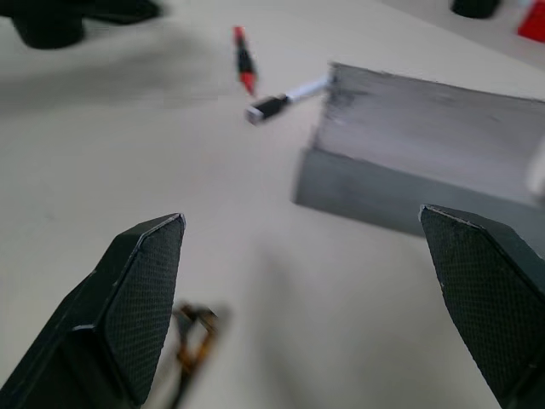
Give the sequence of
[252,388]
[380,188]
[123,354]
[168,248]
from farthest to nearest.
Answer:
[380,188]
[252,388]
[168,248]
[123,354]

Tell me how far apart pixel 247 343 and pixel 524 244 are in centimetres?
11.9

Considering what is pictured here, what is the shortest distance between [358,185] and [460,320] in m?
0.124

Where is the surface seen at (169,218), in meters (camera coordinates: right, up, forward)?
(-0.027, -0.004, 0.090)

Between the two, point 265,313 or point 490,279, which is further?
point 265,313

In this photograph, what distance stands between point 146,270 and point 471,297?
0.238ft

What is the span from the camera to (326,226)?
20.7cm

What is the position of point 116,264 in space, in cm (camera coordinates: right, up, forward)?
(-3.0, -1.2, 6.6)

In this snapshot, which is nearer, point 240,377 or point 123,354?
point 123,354

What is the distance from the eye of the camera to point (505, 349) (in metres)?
0.065

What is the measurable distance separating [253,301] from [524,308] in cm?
12.4

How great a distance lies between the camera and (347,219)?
8.34 inches

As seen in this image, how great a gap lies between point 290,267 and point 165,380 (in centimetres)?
8.0

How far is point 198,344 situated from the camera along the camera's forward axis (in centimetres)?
15.2

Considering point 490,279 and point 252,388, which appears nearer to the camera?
point 490,279

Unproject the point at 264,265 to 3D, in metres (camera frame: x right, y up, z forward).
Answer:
(-0.002, -0.033, 0.182)

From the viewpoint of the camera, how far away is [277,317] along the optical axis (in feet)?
0.534

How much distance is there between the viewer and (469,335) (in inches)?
3.01

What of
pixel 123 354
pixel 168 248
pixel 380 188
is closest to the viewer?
pixel 123 354

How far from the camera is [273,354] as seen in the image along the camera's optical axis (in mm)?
151

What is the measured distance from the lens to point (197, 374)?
0.474 feet

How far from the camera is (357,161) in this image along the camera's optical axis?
18.9 cm
